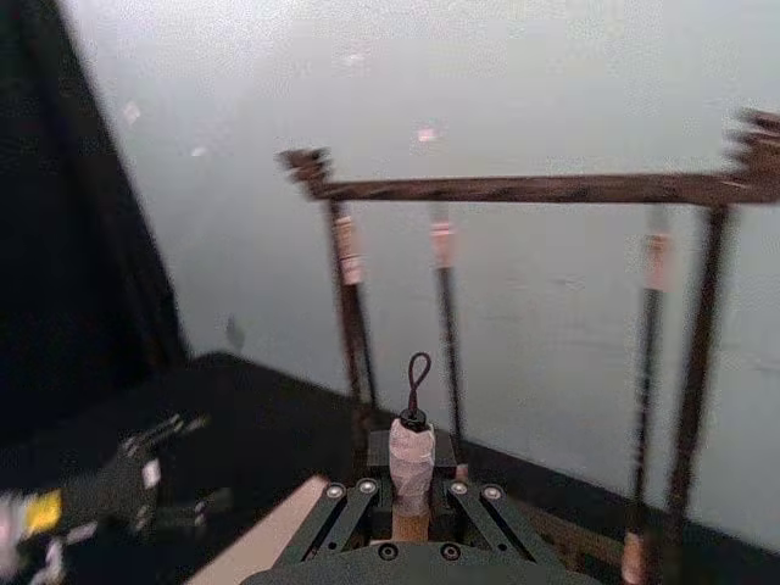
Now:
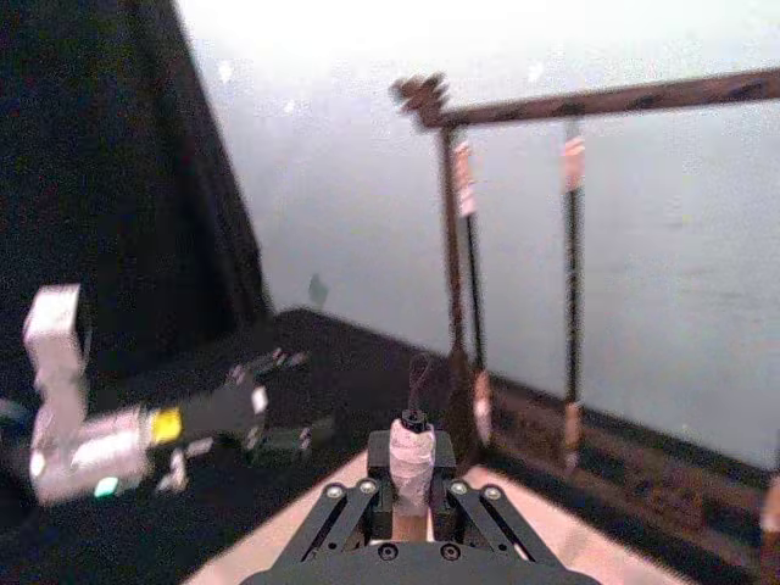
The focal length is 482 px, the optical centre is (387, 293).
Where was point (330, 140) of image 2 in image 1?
[239, 188]
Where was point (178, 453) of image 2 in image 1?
[55, 544]
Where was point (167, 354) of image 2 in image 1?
[71, 407]
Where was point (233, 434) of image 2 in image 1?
[120, 515]
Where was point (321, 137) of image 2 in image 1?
[230, 183]
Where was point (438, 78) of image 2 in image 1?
[320, 154]
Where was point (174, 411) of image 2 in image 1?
[54, 495]
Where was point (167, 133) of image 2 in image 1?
[68, 174]
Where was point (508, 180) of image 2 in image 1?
[409, 235]
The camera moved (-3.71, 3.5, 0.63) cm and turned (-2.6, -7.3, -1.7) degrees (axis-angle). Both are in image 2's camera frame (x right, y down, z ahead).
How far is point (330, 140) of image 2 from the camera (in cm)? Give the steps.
In image 1: (239, 188)
Lens distortion: small
With the camera's turn undone = (239, 188) rotated by (2.6, 7.3, 1.7) degrees = (306, 165)
Shift in y = 165 − 140 = 25 px
Pixels from centre = 165 − 293 = -128 px
Depth = (focal length × move down − pixels from centre × move ahead) / shift = (482 × 3.5 − (-128) × 0.63) / 25 = (1687 − (-80.64)) / 25 = 1767.64 / 25 = 70.7 cm
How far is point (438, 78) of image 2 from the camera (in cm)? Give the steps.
In image 1: (320, 154)
Lens distortion: small
With the camera's turn undone = (320, 154) rotated by (2.6, 7.3, 1.7) degrees = (386, 130)
Shift in x = 386 − 438 = -52 px
Pixels from centre = 386 − 387 = -1 px
Depth = (focal length × move right − pixels from centre × move ahead) / shift = (482 × (-3.71) − (-1) × 0.63) / (-52) = (-1788.22 − (-0.63)) / (-52) = -1787.59 / (-52) = 34.4 cm
